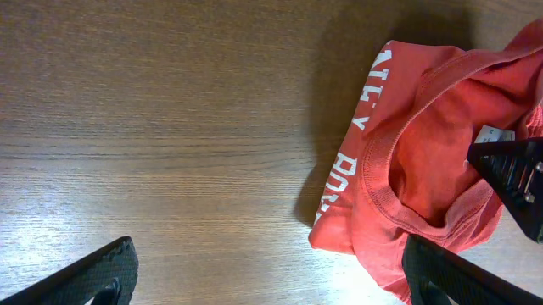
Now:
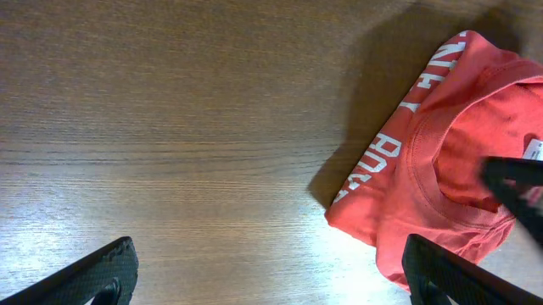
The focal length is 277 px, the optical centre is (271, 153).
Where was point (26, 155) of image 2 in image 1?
[25, 149]
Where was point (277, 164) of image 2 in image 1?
[277, 160]
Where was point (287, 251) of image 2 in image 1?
[287, 246]
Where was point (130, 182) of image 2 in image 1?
[130, 177]
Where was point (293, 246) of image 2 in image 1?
[293, 242]
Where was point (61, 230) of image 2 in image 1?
[61, 225]
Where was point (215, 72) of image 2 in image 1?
[215, 66]
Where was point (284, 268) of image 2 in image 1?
[284, 264]
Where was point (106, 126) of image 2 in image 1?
[105, 121]
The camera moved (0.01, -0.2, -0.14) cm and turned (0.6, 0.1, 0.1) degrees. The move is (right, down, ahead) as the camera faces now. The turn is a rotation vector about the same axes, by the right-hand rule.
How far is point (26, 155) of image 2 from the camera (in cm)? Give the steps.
Match in image 1: (25, 149)
Lens distortion: small
Without the rotation = (25, 149) rotated by (-0.6, -0.1, -0.1) degrees = (24, 152)
Shift in y = 152 - 155 = -3 px, too small to triangulate
Depth ≈ 22.9 cm
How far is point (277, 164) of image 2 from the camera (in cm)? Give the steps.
Match in image 1: (277, 160)
Lens distortion: small
Without the rotation = (277, 160) rotated by (-0.6, -0.1, -0.1) degrees = (277, 163)
Shift in y = 163 - 164 = -1 px, too small to triangulate
Depth ≈ 27.6 cm
